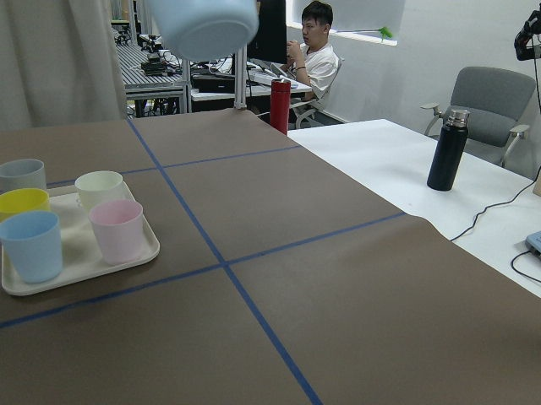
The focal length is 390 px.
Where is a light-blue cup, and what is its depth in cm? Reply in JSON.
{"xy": [30, 240], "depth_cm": 51.2}
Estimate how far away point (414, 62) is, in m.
2.865
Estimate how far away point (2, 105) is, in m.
1.494
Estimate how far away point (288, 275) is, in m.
0.606
